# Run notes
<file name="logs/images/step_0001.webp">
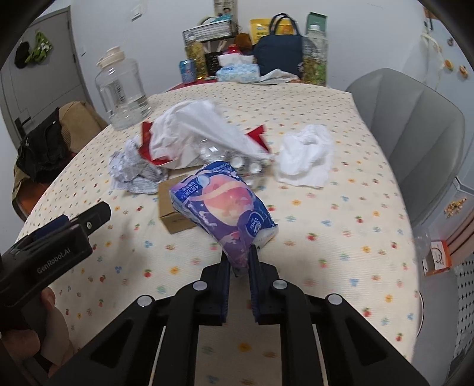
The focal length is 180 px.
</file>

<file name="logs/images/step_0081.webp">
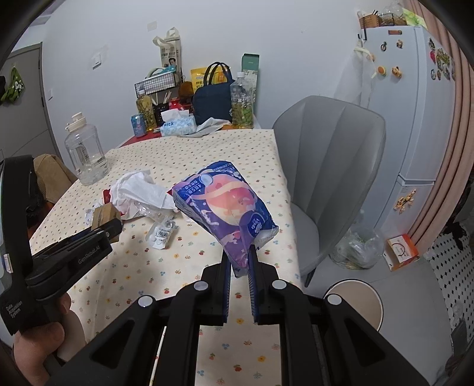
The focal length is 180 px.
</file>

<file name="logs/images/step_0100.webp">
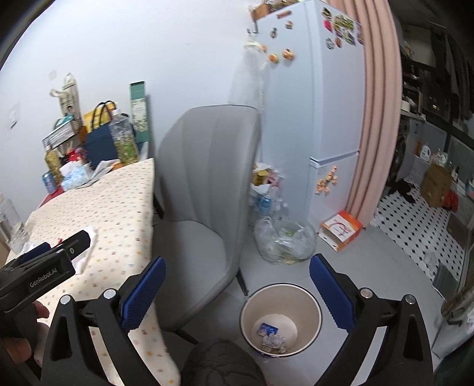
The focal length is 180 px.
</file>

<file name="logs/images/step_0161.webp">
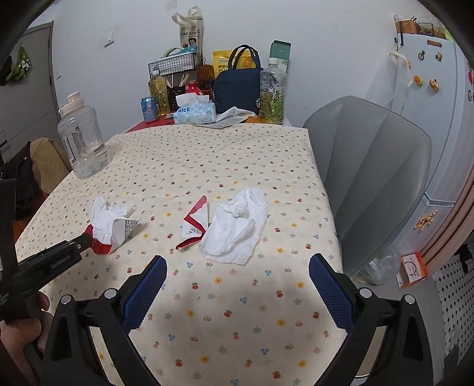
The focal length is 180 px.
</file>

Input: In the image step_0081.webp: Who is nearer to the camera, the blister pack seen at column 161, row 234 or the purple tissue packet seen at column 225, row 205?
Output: the purple tissue packet
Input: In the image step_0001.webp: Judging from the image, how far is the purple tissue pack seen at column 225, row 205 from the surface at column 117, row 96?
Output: 0.430 m
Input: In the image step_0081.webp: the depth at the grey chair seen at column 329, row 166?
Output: 0.574 m
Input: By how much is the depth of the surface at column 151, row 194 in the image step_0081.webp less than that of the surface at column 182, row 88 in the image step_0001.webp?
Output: 0.263 m
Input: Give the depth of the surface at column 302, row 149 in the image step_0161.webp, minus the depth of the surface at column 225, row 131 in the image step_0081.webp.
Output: -0.211 m
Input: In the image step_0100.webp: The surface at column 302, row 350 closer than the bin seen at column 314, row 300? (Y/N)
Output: Y
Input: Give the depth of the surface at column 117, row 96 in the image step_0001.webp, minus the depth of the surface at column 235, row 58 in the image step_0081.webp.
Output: -0.484 m
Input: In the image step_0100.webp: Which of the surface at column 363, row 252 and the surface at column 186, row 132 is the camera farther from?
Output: the surface at column 363, row 252
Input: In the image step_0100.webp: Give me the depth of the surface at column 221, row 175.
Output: 0.566 m
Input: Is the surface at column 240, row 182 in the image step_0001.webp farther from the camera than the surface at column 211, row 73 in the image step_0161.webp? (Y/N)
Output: N
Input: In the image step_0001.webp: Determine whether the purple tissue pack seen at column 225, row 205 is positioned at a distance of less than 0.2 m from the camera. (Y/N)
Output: Y
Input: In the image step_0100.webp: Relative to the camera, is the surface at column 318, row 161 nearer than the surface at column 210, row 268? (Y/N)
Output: N
